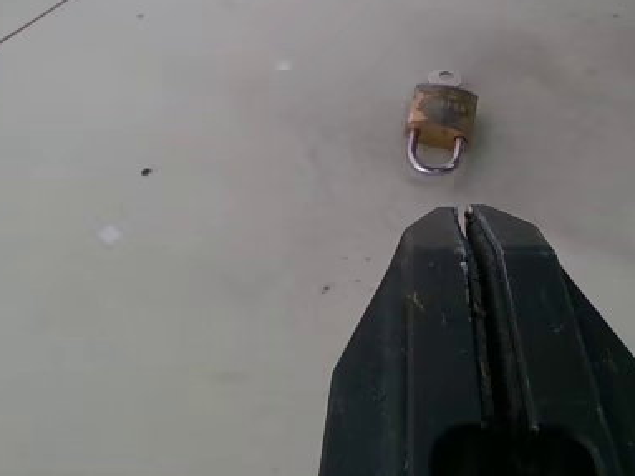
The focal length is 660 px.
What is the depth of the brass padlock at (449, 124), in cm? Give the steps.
True size ~ 2.3 cm
Endpoints: (409, 118), (473, 128)
Size in pixels = sqrt((473 - 409)**2 + (128 - 118)**2) = 65 px
Depth = focal length * true size / size in pixels = 660 * 2.3 / 65 = 23.4 cm
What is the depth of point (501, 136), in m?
0.241
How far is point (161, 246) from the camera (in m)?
0.199
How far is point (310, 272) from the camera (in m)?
0.197
